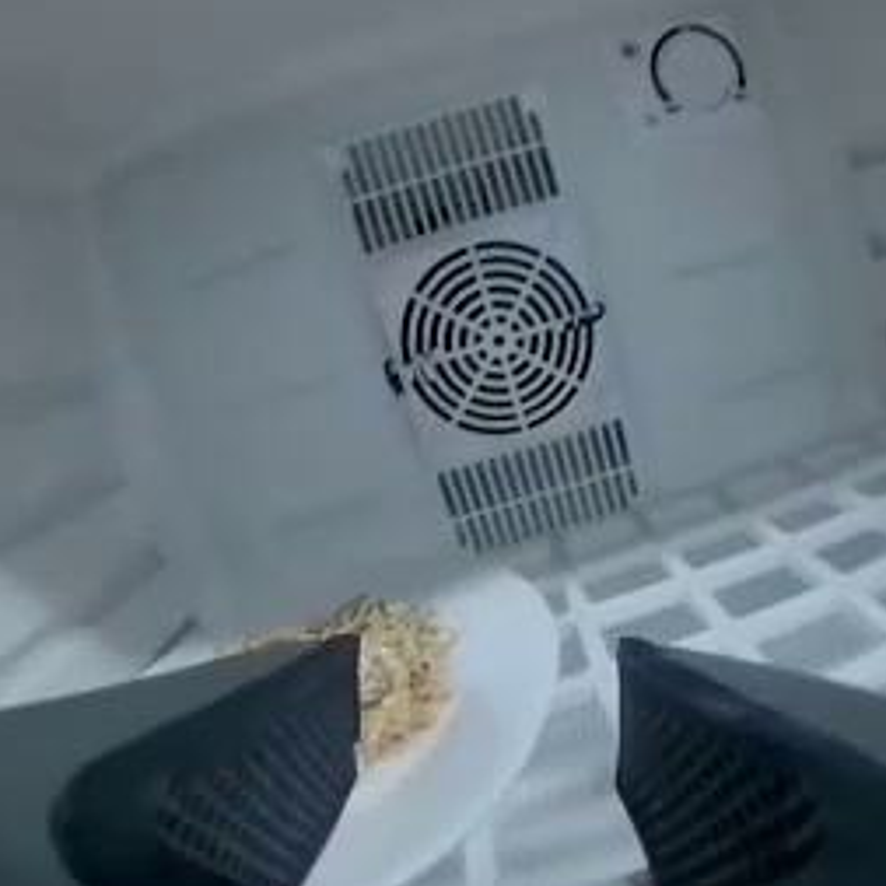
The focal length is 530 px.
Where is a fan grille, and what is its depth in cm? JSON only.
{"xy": [499, 327], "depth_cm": 21.8}
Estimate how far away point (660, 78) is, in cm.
20.9
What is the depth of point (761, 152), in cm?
21.4
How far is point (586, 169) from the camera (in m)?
0.214
